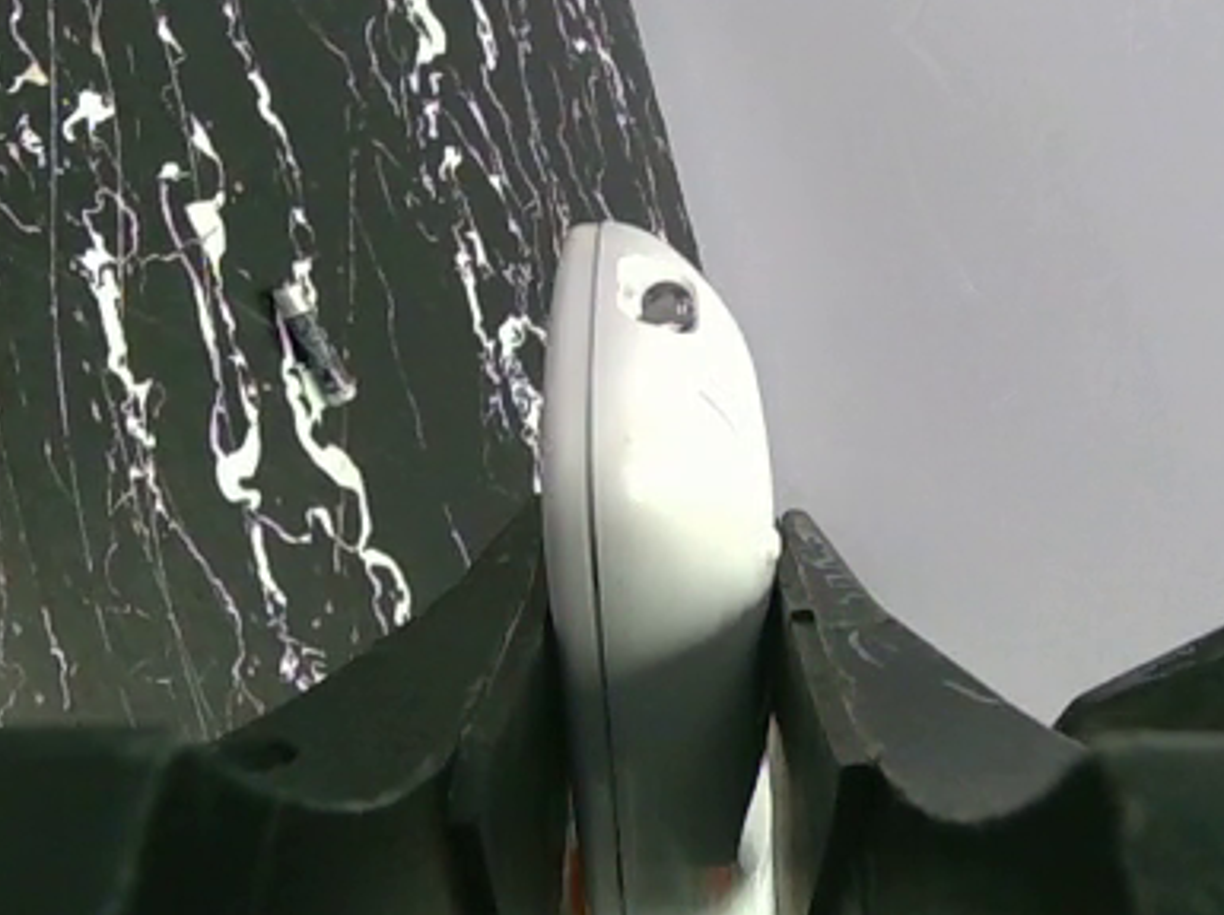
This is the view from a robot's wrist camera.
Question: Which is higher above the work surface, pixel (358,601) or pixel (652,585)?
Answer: Pixel (652,585) is higher.

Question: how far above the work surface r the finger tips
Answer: I'd estimate 20.0 cm.

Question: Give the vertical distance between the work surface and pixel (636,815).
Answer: It's 20.6 cm up.

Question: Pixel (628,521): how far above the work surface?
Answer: Its height is 21.8 cm.

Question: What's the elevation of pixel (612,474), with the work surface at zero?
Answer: It's 21.8 cm up.

